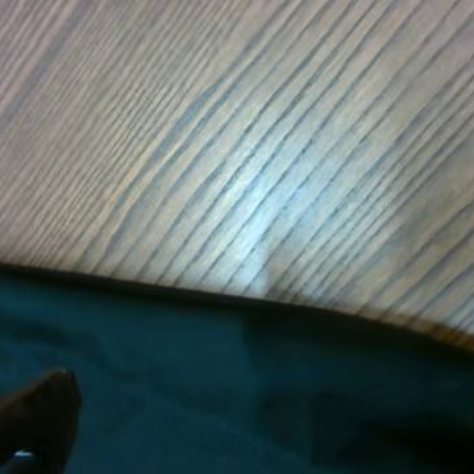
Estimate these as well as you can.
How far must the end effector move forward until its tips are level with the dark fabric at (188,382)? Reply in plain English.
About 101 mm, forward only.
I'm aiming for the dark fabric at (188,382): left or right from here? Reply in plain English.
Easy: left.
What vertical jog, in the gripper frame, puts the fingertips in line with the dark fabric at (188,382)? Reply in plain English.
It's 93 mm down in the gripper's frame.
